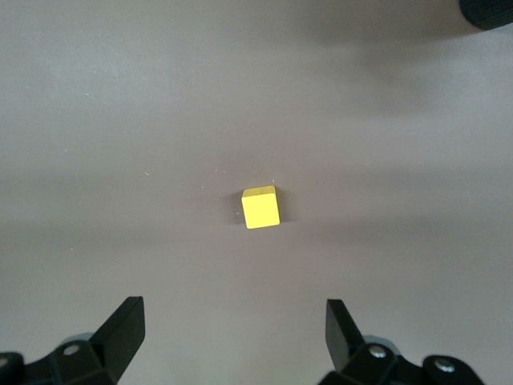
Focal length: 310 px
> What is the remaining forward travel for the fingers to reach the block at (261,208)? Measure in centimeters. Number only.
28.7
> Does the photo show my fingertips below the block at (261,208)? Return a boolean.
true
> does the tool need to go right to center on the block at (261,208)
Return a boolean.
true
